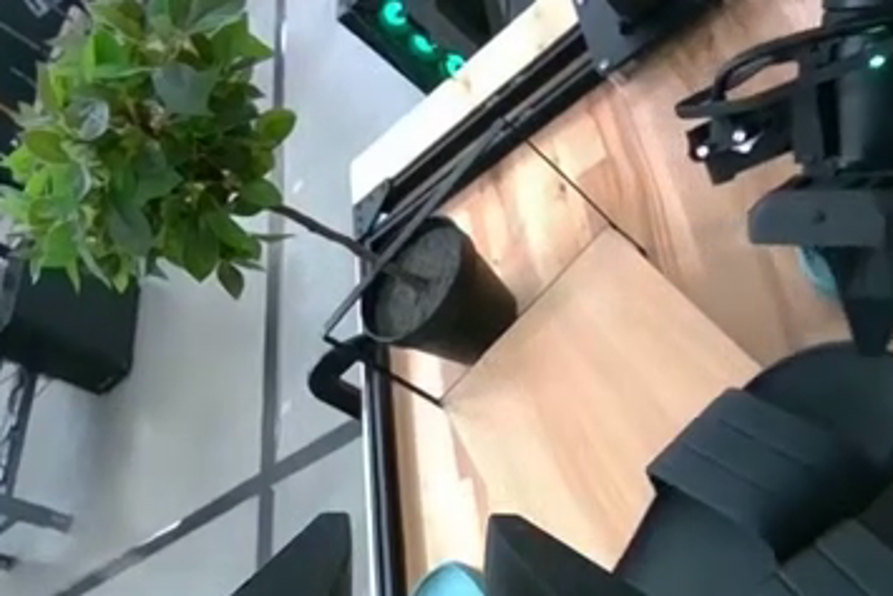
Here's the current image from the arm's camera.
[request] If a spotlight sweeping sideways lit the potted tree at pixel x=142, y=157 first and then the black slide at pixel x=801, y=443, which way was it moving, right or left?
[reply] right
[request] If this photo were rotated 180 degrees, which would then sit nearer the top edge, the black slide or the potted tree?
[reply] the black slide
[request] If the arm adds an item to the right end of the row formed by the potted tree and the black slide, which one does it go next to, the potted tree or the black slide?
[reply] the black slide
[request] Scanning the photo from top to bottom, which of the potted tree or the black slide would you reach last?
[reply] the black slide
